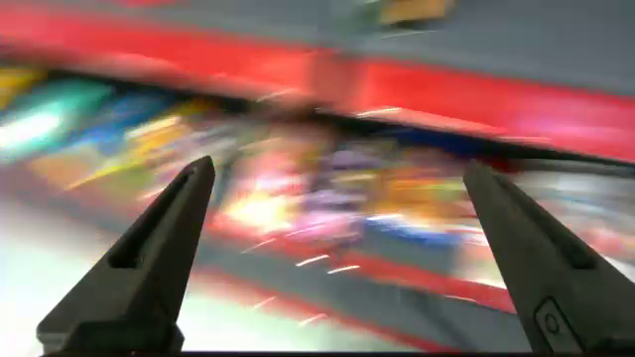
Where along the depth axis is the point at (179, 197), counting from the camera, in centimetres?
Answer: 9.9 cm
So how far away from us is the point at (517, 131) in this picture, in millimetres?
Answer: 234 mm
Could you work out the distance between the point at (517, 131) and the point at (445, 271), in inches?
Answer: 15.2 in
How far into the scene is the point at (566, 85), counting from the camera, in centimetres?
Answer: 21.5 cm
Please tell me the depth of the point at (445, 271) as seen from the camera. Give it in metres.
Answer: 0.563 m
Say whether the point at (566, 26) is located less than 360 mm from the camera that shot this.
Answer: Yes
